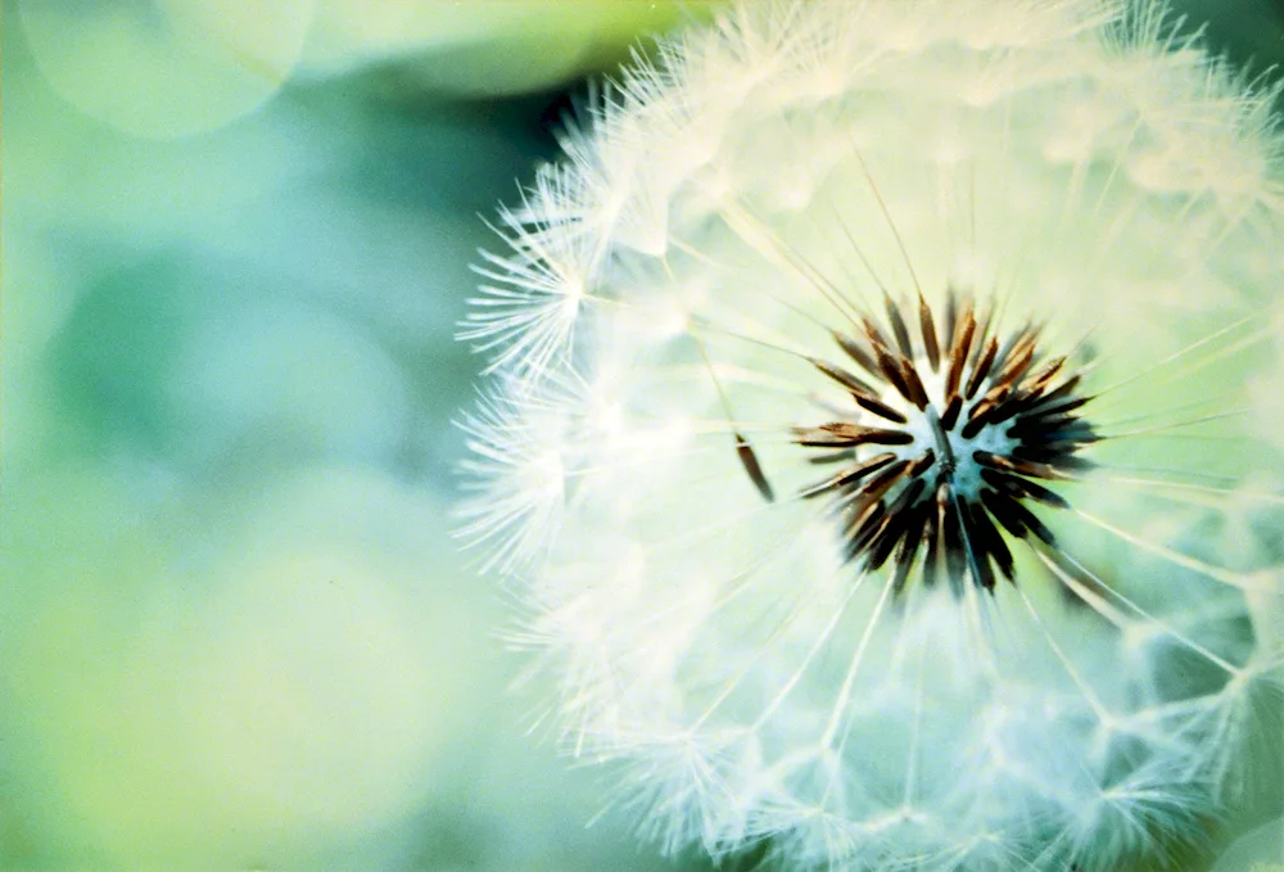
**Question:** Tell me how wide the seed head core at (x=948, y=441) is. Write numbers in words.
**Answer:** thirteen millimetres

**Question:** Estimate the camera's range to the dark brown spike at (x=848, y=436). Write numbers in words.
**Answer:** sixty millimetres

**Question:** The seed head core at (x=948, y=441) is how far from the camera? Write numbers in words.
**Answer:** fifty-nine millimetres

